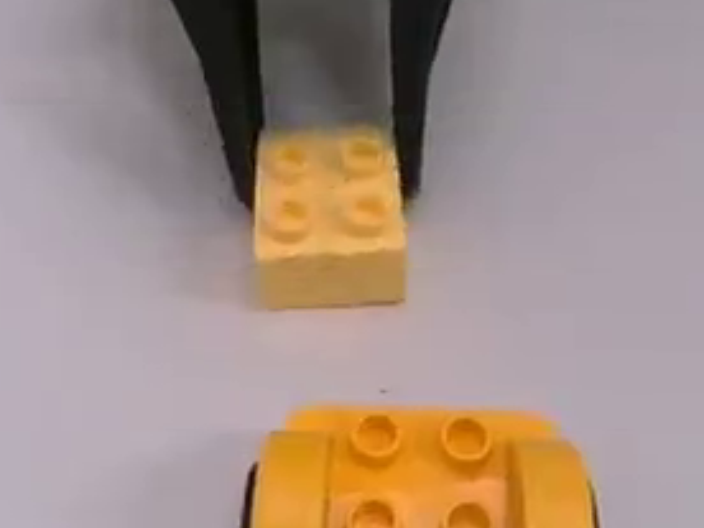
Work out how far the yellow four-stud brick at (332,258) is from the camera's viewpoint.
Around 21.2cm.
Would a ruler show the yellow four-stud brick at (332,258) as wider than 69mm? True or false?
false
